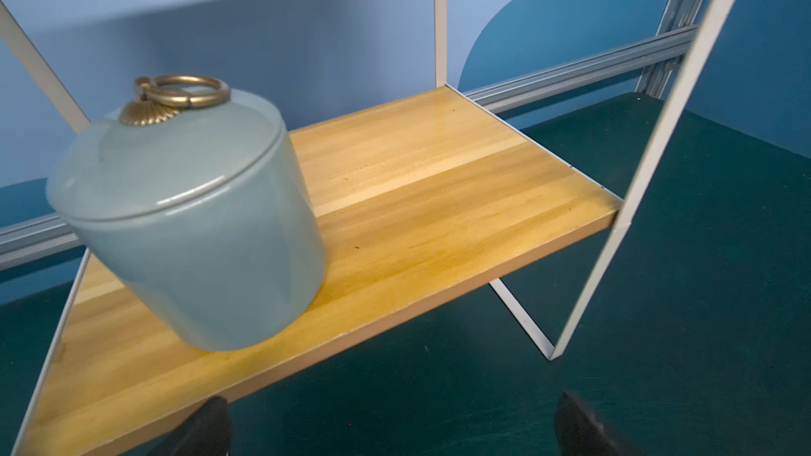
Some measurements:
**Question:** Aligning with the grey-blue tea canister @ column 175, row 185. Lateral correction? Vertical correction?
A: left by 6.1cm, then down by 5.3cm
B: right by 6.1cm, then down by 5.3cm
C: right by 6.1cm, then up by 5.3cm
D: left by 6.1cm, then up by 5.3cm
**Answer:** D

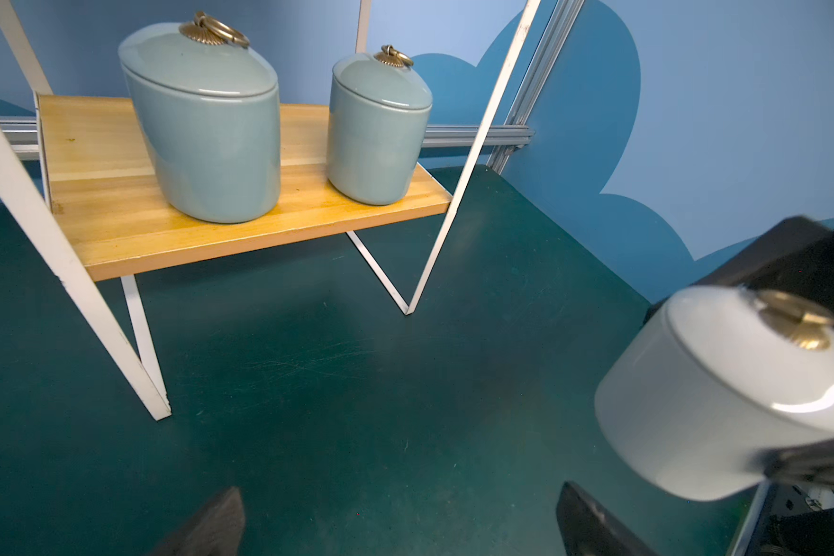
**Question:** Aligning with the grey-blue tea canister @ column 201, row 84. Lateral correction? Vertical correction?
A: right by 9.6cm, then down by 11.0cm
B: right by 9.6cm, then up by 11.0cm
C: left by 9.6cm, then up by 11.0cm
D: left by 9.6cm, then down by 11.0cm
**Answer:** C

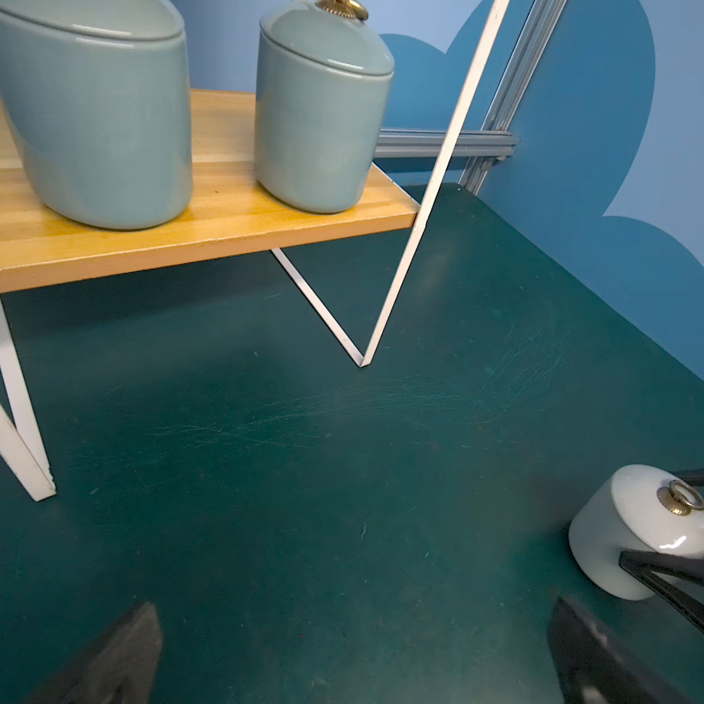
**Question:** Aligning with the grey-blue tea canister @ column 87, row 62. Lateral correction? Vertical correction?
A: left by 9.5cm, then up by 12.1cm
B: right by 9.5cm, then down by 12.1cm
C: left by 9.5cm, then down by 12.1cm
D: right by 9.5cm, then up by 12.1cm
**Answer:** A

